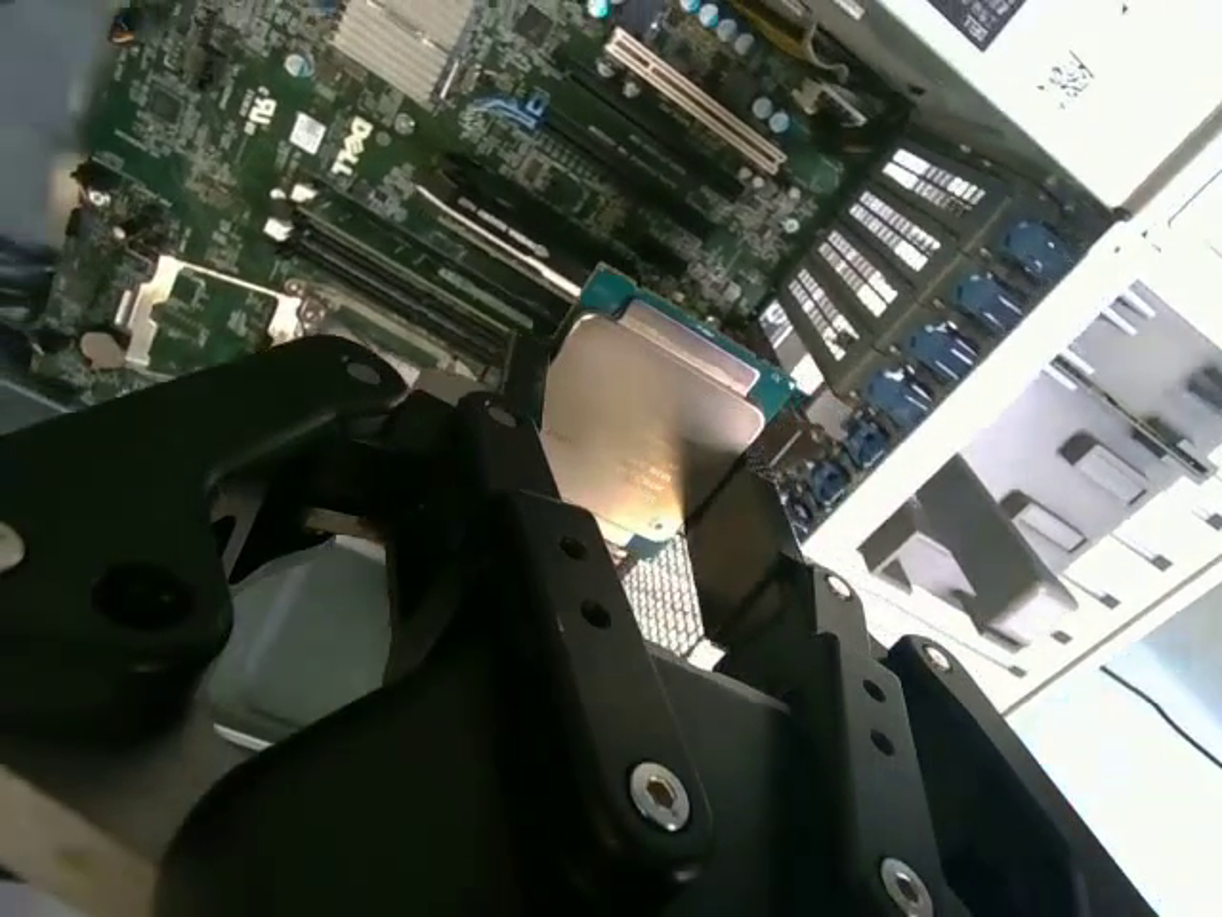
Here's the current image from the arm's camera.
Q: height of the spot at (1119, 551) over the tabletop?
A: 0.0 in
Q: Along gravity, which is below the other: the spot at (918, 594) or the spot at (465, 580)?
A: The spot at (918, 594)
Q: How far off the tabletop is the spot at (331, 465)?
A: 10.9 in
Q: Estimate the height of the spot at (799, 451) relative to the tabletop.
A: 5.0 in
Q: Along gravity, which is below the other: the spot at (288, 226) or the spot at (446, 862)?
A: The spot at (288, 226)
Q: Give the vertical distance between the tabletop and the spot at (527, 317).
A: 0.8 in
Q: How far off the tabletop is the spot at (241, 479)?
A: 11.5 in
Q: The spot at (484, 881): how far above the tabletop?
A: 12.9 in
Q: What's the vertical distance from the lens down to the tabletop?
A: 14.1 in
